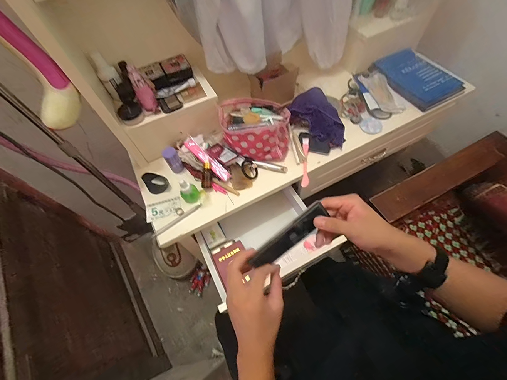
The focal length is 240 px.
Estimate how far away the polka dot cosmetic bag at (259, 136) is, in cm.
65.3
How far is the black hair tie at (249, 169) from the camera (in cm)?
63.6
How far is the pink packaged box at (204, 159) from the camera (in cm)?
62.9
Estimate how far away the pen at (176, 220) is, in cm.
58.7
